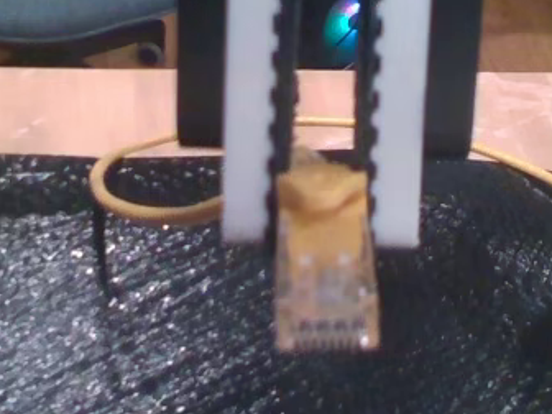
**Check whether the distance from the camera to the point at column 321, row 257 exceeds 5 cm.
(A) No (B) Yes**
B

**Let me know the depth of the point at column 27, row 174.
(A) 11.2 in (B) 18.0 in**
B

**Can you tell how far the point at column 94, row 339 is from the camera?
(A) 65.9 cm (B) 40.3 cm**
B

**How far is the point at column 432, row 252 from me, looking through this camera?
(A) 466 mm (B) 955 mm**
A

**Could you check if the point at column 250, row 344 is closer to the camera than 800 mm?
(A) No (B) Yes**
B

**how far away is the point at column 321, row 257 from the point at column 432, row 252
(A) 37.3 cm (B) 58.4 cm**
A

